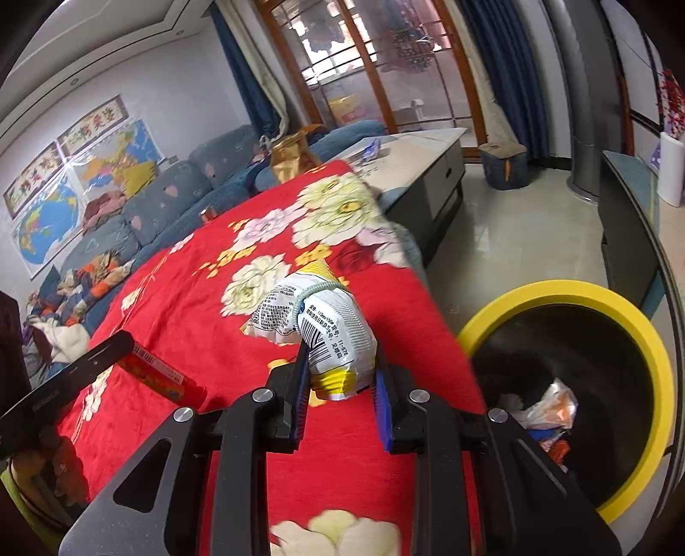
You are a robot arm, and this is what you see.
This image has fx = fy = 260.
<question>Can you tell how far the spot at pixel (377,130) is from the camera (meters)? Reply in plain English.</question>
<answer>The spot at pixel (377,130) lies at roughly 1.892 meters from the camera.</answer>
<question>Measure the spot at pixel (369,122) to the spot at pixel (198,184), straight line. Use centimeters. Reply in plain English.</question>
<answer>In the real scene, the spot at pixel (369,122) and the spot at pixel (198,184) are separated by 181.9 centimeters, point to point.</answer>
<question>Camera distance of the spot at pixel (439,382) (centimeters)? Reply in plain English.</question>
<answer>The z-distance from the camera to the spot at pixel (439,382) is 15.7 centimeters.</answer>
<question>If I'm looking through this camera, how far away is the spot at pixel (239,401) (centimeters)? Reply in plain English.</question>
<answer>In camera coordinates, the spot at pixel (239,401) has a depth of 7.3 centimeters.</answer>
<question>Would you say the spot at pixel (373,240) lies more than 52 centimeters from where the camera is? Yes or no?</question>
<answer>No</answer>
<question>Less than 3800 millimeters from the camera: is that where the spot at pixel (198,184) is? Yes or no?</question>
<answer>Yes</answer>
